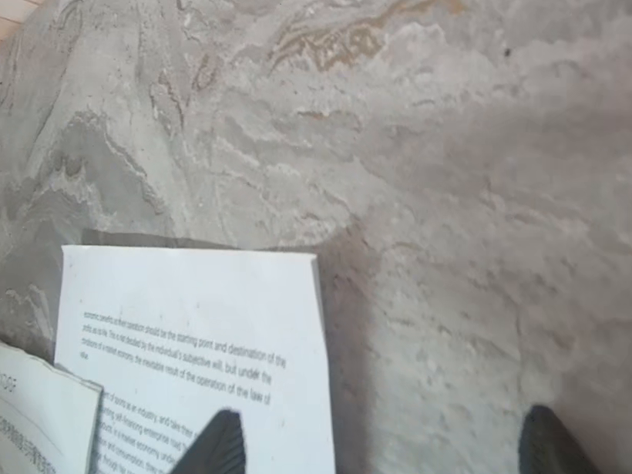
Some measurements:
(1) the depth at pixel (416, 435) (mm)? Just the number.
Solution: 123
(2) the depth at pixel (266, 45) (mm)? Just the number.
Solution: 171
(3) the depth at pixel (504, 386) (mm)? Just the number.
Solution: 105
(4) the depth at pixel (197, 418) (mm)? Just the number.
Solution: 196
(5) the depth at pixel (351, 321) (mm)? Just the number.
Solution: 139
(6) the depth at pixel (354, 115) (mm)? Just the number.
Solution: 139
